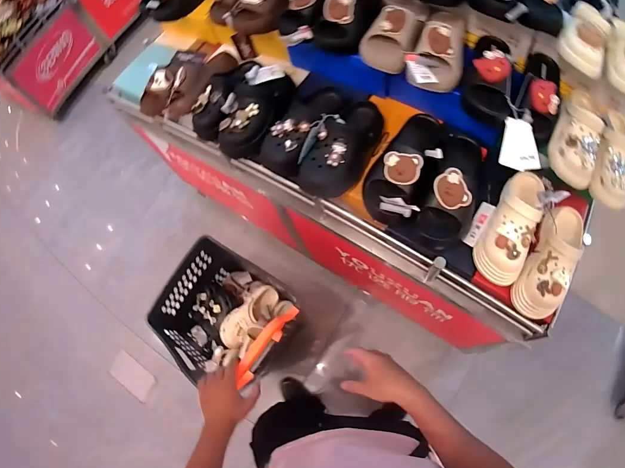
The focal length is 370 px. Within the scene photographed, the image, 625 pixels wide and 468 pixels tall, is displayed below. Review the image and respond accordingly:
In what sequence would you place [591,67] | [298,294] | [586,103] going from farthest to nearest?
[298,294] → [586,103] → [591,67]

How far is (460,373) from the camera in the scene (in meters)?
1.415

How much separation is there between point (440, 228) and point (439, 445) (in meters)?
0.410

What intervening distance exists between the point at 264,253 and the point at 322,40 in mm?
1242

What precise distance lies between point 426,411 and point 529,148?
523 millimetres

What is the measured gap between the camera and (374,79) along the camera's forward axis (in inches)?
32.24

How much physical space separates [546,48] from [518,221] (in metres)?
0.460

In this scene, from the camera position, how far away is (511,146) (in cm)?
62.4

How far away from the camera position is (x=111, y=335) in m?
1.631

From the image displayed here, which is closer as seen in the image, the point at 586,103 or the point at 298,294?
the point at 586,103

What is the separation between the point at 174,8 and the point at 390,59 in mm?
661

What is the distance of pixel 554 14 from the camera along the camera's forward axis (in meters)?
0.555

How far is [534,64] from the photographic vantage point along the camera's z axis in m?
0.676

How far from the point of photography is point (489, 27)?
731 millimetres

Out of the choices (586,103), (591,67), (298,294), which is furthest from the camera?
(298,294)

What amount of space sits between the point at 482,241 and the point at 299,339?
110.0 cm

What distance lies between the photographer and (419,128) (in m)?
0.735

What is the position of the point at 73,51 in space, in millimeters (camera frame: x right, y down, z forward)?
(-1902, -1521, 2213)

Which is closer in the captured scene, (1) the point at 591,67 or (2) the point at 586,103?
(1) the point at 591,67

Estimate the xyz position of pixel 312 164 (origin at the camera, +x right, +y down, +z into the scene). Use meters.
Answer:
(0.000, -0.144, 0.745)

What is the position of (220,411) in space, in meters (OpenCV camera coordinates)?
(-0.161, 0.314, 0.578)

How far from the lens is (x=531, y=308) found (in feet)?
2.013
